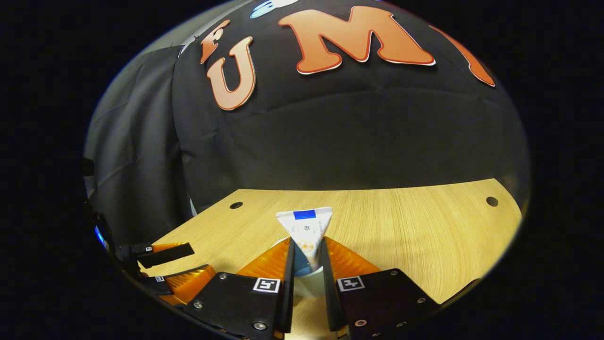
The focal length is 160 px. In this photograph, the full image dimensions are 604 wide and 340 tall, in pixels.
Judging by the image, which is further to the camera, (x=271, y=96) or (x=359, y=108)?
(x=271, y=96)

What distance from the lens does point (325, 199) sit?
39.6 cm

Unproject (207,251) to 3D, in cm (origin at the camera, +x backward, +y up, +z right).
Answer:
(-24.7, -19.9, -21.9)

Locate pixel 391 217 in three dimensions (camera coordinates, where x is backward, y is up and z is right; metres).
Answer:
(-0.255, -0.097, 0.176)

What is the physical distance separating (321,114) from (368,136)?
0.406ft

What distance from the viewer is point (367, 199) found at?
0.341 metres

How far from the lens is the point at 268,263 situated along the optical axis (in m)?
0.094

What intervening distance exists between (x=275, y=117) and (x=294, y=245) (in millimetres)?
370

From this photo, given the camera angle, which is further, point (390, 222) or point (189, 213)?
point (189, 213)

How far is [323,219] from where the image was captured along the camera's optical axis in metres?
0.141

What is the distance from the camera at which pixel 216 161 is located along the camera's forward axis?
1.921 ft

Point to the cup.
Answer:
(308,285)

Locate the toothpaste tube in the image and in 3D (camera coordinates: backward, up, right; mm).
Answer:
[307, 231], at (-135, -61, 3)

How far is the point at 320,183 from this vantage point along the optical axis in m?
0.442

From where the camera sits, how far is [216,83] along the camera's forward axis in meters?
0.405

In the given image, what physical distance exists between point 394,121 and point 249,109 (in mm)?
403

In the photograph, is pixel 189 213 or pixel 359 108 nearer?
pixel 359 108

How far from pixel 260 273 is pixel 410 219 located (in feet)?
0.925

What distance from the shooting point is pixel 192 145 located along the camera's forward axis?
553 mm

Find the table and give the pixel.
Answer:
[424,226]
